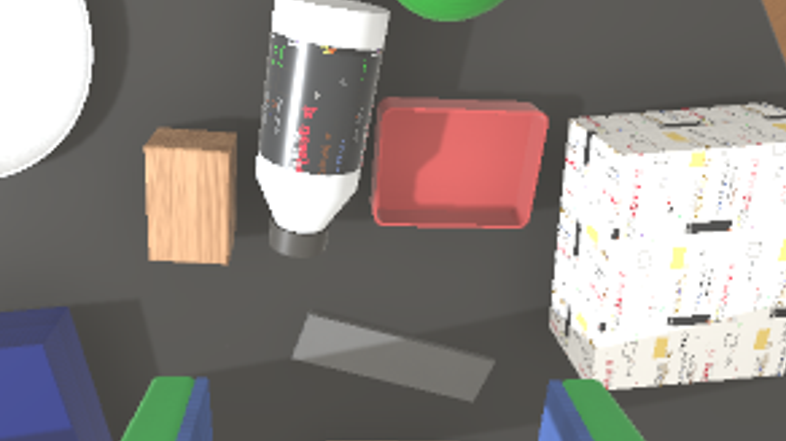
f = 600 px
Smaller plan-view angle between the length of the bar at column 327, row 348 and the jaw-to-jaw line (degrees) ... 18
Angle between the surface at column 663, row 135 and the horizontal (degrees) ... 90
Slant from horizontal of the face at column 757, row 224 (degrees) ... 0
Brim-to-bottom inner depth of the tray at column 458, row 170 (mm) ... 18
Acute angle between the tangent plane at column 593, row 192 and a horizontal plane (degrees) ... 90
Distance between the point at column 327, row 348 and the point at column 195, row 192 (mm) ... 136
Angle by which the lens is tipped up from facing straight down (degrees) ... 27
